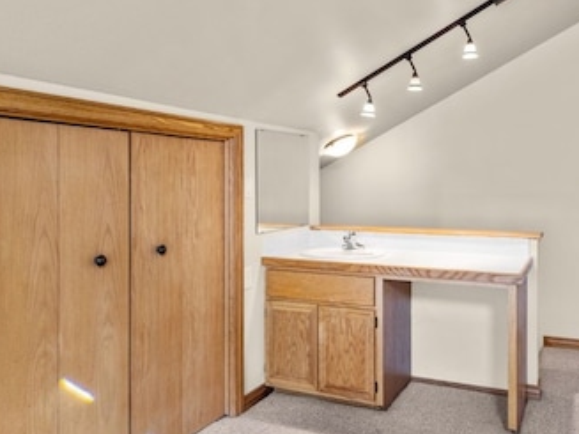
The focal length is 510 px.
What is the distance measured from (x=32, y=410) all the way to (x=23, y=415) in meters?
0.03

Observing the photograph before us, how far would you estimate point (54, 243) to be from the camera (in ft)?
6.79

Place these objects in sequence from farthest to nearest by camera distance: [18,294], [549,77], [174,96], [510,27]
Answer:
1. [549,77]
2. [510,27]
3. [174,96]
4. [18,294]

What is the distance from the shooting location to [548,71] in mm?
3488

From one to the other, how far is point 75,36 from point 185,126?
2.76ft

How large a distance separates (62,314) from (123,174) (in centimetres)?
60

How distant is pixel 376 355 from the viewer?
2.78 m

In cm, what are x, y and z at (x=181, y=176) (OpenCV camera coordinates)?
(-50, -20, 259)

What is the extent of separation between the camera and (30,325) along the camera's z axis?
2021mm

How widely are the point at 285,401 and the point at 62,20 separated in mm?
2278

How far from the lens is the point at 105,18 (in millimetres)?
1683

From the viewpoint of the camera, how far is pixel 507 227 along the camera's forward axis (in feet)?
12.4

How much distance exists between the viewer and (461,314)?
3019 millimetres

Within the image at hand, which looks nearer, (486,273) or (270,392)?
(486,273)

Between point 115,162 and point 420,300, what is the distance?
1.93 m

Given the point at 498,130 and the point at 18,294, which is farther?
the point at 498,130

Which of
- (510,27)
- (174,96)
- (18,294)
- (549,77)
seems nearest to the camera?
(18,294)

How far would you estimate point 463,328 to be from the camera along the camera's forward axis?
3.02 metres

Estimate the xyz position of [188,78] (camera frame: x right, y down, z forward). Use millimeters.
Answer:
(-406, -589, 2235)

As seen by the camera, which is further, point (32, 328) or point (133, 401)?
point (133, 401)

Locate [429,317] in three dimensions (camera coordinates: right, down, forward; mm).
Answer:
(892, 631, 3139)

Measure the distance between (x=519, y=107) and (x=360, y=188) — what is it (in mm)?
1492

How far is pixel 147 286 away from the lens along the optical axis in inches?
96.5
